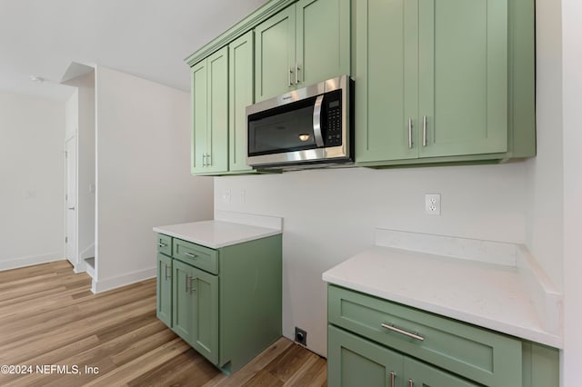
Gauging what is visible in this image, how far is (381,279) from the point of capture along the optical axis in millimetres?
1015

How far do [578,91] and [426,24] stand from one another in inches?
25.6

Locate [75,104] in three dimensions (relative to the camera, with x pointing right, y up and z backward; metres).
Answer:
(-3.10, 1.29, -3.66)

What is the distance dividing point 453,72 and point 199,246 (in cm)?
168

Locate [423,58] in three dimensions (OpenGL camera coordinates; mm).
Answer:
(560, 572, -1073)

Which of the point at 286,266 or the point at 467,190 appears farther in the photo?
the point at 286,266

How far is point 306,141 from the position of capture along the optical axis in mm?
1398

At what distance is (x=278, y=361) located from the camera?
5.88 ft

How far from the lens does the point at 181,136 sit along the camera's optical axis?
3.73m

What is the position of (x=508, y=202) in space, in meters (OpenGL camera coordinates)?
(0.98, -0.04, -1.15)

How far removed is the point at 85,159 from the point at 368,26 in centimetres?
403

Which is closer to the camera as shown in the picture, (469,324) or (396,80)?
(469,324)

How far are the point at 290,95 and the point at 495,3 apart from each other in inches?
36.8

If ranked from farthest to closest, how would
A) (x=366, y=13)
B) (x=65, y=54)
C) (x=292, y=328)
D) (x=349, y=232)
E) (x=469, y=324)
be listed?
(x=65, y=54)
(x=292, y=328)
(x=349, y=232)
(x=366, y=13)
(x=469, y=324)

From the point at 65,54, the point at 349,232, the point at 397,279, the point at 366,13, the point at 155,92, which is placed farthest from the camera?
the point at 155,92

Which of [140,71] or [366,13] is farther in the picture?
[140,71]

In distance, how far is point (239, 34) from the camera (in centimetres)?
184

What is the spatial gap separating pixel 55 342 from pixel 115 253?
121cm

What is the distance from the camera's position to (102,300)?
2.78 meters

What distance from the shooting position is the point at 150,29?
2227 mm

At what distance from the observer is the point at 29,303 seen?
105 inches

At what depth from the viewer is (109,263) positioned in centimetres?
305

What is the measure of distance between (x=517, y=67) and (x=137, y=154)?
145 inches
